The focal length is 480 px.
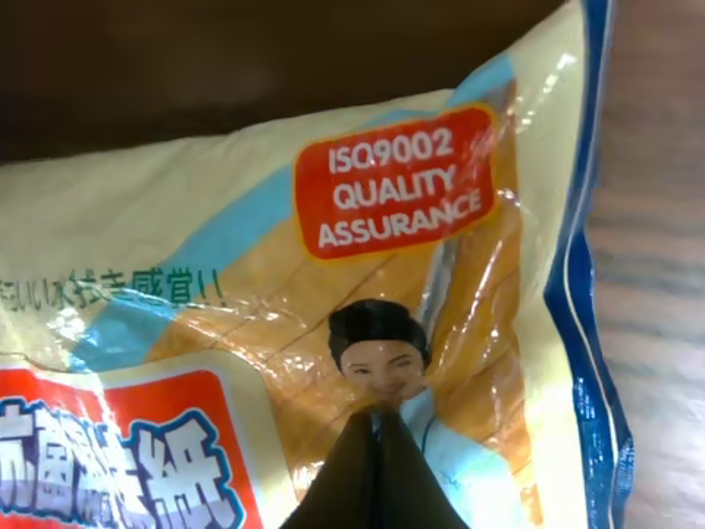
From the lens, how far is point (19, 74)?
11.7cm

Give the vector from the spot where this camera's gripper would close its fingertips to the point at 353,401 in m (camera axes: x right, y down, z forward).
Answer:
(-0.004, -0.007, 0.001)

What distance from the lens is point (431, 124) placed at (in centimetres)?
8.0

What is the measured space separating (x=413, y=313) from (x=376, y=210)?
0.81 inches

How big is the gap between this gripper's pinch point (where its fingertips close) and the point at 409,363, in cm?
1.7

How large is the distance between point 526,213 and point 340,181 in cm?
3.4

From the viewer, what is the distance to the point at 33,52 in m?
0.113

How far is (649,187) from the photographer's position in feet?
0.256

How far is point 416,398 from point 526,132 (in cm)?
5.3

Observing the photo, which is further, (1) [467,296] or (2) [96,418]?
(2) [96,418]

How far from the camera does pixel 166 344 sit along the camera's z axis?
105 millimetres

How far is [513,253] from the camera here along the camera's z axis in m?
0.084

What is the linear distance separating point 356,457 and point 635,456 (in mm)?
65

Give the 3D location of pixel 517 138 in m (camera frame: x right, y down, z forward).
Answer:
(0.027, -0.021, 0.078)

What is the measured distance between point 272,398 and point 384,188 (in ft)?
0.165

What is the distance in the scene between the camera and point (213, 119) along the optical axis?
0.103 m

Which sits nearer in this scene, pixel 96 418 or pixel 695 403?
pixel 695 403

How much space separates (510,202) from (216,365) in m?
0.068

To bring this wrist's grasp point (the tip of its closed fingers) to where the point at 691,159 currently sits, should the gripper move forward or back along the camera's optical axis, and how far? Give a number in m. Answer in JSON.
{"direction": "back", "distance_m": 0.021}

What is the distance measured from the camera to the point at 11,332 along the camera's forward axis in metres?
0.118

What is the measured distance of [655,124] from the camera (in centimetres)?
7.4

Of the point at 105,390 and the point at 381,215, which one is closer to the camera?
the point at 381,215

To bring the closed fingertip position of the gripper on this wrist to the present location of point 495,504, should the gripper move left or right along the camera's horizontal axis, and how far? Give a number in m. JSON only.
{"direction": "right", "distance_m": 0.024}

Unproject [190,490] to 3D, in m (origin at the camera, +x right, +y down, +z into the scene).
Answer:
(-0.037, 0.051, 0.110)

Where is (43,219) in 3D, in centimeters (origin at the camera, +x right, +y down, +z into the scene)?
(-7.2, -1.1, 11.4)
